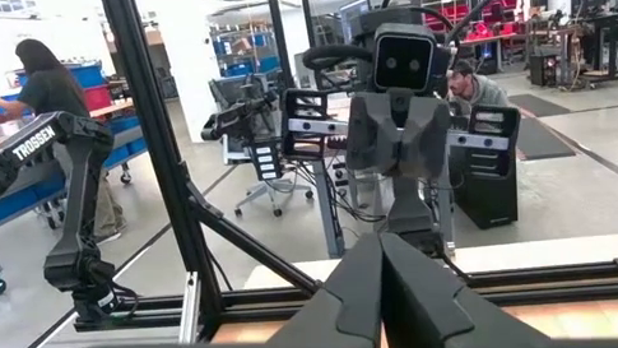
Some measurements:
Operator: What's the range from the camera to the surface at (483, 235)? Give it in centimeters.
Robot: That's 236.4 cm.
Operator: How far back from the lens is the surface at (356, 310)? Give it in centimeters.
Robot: 6.5 cm.
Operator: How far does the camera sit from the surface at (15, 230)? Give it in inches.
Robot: I'd say 162.9 in.
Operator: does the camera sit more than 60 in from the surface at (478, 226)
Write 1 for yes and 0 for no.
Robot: 1
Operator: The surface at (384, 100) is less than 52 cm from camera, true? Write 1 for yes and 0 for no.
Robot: 1
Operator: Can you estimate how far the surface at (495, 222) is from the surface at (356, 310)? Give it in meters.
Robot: Estimated: 2.618 m.
